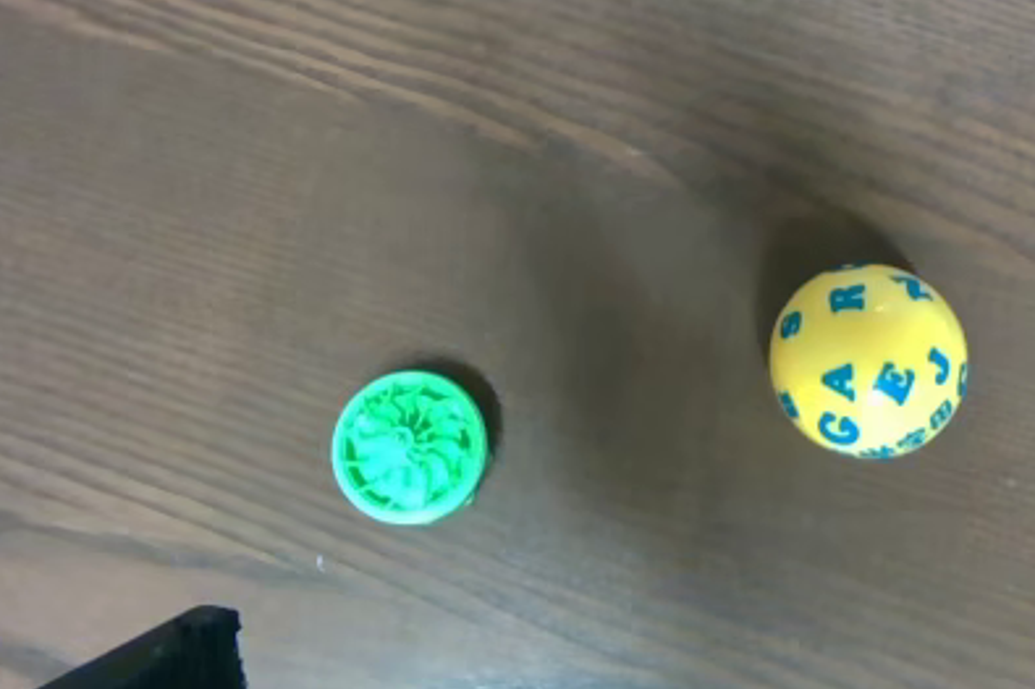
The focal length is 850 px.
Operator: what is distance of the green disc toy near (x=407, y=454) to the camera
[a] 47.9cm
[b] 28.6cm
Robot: [b]
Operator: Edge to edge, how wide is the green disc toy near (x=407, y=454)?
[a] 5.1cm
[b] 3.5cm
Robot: [a]
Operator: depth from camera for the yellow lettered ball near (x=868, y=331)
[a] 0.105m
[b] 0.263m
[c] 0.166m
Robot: [b]
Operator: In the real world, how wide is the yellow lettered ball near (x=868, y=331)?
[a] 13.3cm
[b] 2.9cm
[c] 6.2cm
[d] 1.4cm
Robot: [c]
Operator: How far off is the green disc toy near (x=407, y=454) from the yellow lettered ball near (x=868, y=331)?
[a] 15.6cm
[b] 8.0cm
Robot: [a]
